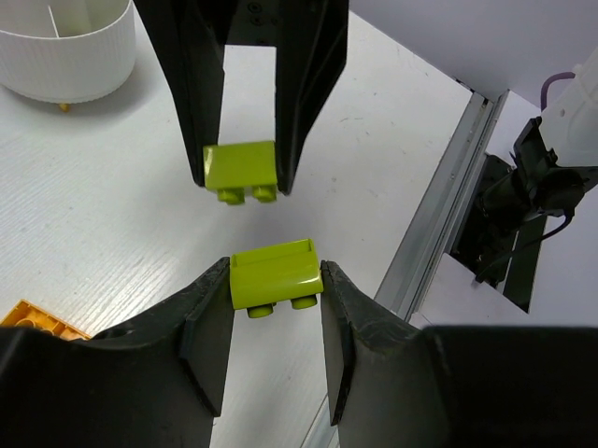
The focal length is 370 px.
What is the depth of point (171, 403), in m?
0.070
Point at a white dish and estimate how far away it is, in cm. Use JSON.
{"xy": [65, 47], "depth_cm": 31.1}
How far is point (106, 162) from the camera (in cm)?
37.0
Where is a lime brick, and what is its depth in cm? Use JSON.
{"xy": [275, 273], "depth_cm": 12.7}
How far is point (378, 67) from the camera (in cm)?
56.9
